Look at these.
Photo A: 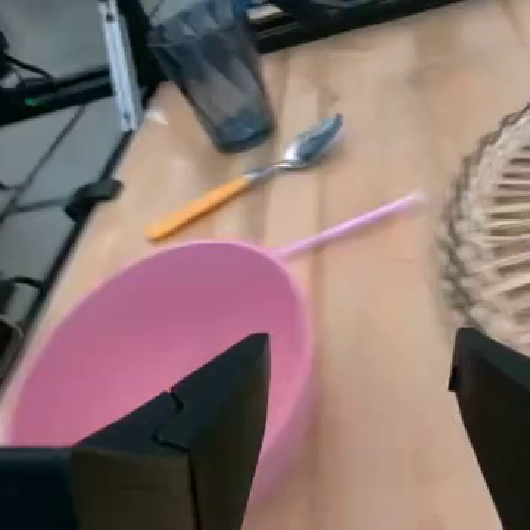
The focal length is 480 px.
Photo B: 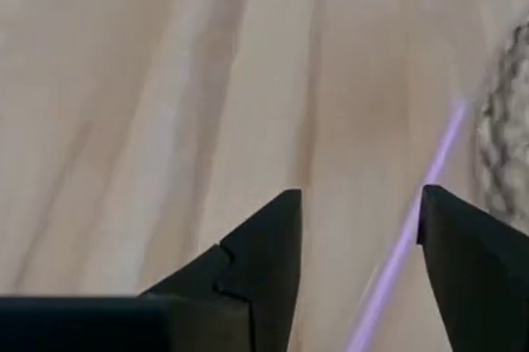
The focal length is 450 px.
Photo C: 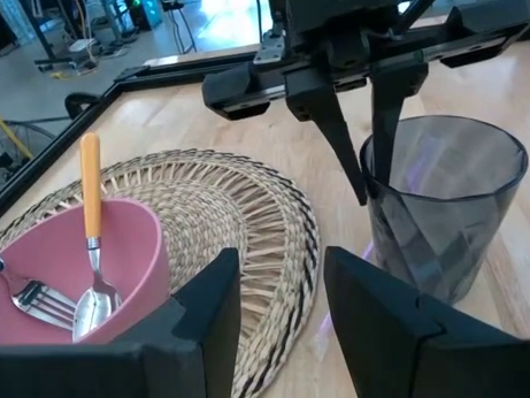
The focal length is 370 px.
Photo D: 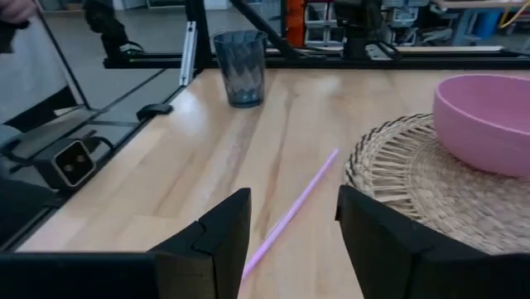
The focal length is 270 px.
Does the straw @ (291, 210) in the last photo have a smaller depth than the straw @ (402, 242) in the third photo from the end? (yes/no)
No
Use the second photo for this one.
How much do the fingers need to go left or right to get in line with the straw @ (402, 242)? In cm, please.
2.7 right
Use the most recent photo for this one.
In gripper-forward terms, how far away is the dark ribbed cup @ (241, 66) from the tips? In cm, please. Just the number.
35.9
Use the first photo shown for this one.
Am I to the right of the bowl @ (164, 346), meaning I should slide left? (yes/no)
Yes
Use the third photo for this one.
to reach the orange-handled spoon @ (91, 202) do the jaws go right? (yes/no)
No
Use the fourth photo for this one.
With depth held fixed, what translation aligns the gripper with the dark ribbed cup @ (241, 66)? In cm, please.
5.2 left, 3.0 up
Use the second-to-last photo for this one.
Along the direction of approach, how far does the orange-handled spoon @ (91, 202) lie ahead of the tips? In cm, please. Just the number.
19.1
